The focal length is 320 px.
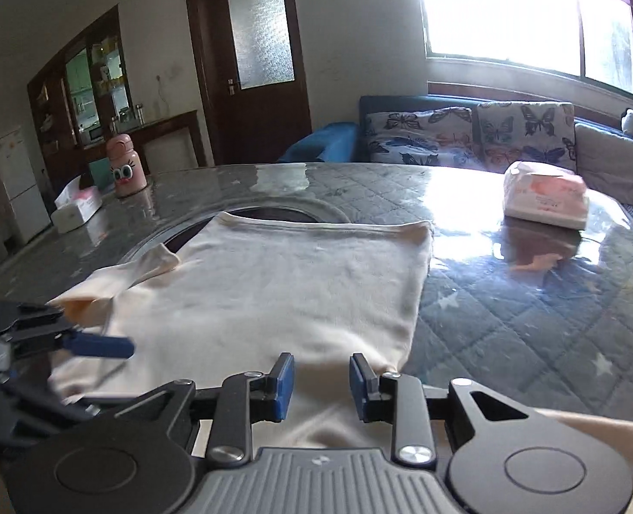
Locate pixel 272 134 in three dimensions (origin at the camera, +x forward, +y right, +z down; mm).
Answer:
(2325, -338, -944)

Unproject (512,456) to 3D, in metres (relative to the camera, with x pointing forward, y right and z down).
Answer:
(0.046, 0.040, 0.039)

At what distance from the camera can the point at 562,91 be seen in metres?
1.689

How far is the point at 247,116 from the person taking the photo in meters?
2.333

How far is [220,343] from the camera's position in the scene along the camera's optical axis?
228mm

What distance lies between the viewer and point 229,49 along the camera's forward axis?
211.4 cm

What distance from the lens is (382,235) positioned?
13.26 inches

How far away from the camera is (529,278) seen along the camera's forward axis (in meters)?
0.256

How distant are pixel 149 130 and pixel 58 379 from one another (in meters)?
2.177

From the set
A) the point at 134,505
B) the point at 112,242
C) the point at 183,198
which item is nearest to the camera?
the point at 134,505

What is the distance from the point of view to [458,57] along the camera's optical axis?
6.485 ft

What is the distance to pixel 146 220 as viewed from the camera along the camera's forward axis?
50.2 cm

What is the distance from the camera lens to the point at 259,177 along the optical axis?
23.35 inches

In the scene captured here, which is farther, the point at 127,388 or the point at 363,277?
the point at 363,277

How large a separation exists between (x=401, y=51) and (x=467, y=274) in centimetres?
188.1

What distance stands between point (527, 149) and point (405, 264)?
1.648m

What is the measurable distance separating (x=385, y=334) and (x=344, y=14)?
207.6cm

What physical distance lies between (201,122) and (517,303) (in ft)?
8.402

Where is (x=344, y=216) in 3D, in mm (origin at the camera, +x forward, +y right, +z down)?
(404, 35, -51)

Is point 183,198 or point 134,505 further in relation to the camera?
point 183,198

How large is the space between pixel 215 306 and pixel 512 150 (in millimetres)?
1751

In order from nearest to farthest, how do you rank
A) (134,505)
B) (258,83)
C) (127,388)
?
(134,505) → (127,388) → (258,83)

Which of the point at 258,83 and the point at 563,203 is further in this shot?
the point at 258,83
